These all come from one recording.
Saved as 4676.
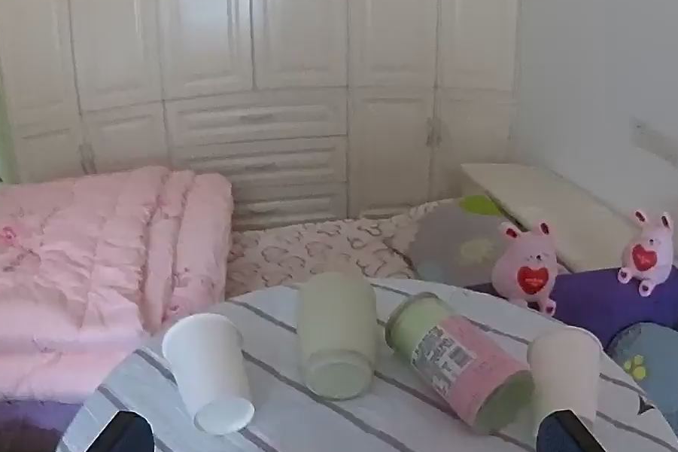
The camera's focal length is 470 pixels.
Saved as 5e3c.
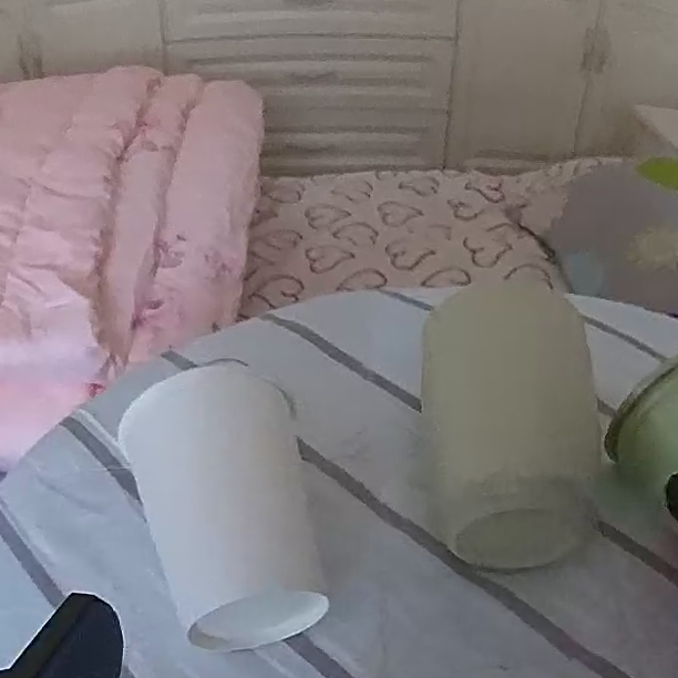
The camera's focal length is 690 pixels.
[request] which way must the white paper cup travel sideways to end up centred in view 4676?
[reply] right
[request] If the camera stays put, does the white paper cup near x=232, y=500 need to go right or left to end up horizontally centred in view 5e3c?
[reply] right
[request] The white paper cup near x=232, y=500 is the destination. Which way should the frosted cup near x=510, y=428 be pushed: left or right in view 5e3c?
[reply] left
